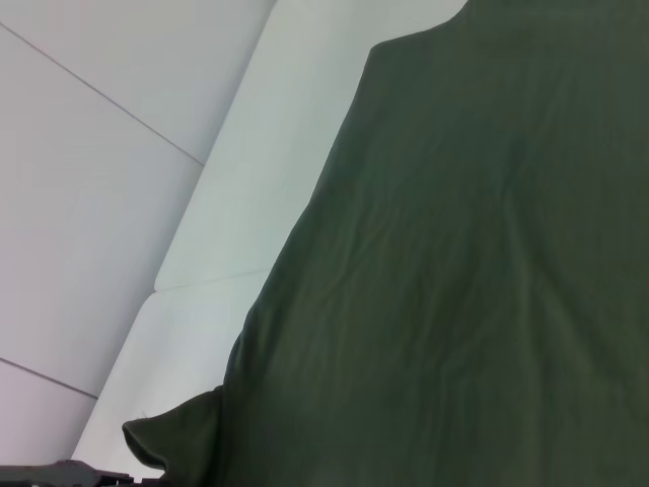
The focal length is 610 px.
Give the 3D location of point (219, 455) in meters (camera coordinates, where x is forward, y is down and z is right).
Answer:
(0.541, 0.183, -0.097)

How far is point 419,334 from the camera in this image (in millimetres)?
448

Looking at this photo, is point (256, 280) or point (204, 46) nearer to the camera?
point (256, 280)

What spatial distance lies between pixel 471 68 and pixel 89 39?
594 millimetres

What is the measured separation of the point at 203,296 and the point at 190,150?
32.7cm

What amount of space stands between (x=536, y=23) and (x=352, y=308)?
11.53 inches

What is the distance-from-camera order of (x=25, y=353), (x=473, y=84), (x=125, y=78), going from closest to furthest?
(x=473, y=84) → (x=25, y=353) → (x=125, y=78)

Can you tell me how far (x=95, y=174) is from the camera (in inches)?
34.55

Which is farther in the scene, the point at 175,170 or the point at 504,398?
the point at 175,170

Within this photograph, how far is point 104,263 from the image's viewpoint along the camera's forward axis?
0.869 meters

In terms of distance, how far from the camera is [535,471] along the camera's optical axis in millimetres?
335

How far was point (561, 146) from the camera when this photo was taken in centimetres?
44.2

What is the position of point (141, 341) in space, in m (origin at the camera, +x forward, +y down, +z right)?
(0.807, 0.125, -0.247)

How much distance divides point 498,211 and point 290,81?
1.689 ft

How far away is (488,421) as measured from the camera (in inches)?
14.62

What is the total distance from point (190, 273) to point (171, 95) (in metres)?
0.326

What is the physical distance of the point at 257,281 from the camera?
26.23 inches

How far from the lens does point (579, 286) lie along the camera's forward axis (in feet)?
1.225

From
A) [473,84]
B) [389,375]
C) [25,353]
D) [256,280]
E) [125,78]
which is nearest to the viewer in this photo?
[389,375]

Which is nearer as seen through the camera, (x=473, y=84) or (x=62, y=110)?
(x=473, y=84)

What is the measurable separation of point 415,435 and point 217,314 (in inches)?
13.56

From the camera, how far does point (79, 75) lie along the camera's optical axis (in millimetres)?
883

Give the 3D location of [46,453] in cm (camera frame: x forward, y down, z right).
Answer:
(79.4, 26.5, -36.4)
